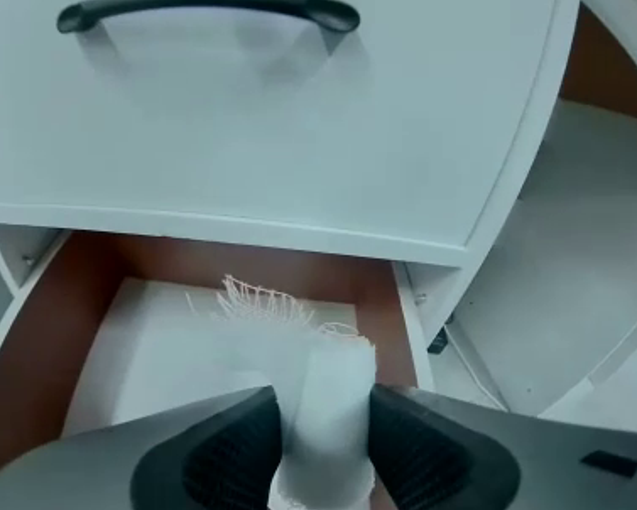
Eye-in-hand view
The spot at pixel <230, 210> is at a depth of 0.13 meters.
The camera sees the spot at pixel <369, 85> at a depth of 0.10 meters.
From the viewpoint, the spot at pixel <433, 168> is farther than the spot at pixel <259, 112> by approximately 0.02 meters.
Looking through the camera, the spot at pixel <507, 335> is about 0.61 meters away.
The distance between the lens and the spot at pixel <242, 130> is 0.11 meters.
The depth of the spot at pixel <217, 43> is 0.09 meters.
